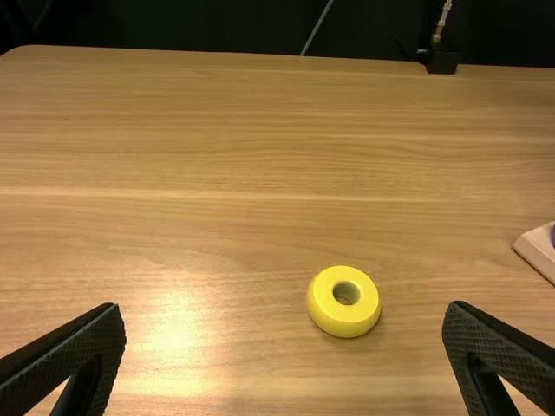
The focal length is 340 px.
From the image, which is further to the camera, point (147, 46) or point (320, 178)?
point (147, 46)

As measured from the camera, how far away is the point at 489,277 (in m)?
0.257

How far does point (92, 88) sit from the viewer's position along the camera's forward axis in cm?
44.8

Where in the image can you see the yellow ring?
[343,302]

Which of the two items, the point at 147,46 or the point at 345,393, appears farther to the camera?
the point at 147,46

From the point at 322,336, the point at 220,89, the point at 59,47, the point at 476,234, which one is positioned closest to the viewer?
the point at 322,336

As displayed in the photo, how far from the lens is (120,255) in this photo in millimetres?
255

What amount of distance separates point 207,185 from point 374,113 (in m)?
0.245

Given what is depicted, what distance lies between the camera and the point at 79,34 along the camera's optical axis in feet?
1.895

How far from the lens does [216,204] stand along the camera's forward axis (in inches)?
11.82

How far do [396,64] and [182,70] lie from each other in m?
0.348

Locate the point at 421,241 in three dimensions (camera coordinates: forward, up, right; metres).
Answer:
(0.281, -0.029, 0.118)

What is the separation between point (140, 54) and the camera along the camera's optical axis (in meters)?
0.544

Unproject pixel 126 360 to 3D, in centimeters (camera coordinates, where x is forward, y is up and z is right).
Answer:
(20.0, -9.2, -9.2)

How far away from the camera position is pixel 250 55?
0.561 metres

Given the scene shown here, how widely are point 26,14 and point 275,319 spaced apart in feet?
2.183

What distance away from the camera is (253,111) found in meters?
0.425

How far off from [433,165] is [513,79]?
0.329 metres
